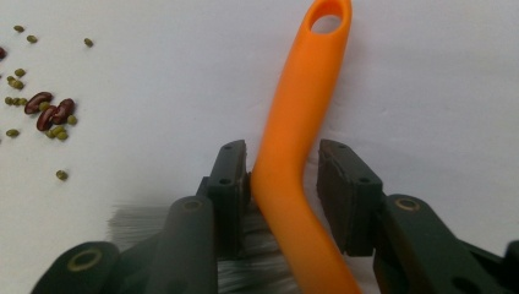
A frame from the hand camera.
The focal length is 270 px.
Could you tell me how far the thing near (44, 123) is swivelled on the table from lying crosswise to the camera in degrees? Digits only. 81
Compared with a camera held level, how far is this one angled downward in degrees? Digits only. 65
